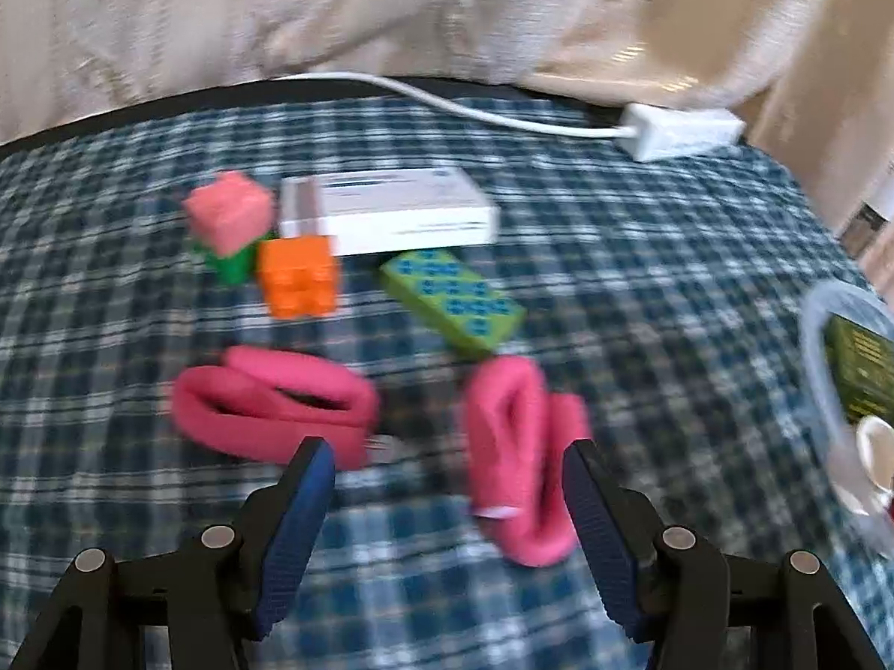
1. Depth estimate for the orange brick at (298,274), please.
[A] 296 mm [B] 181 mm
[B]
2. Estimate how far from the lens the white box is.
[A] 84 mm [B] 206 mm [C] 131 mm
[B]
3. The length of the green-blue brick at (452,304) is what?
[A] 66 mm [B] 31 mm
[A]
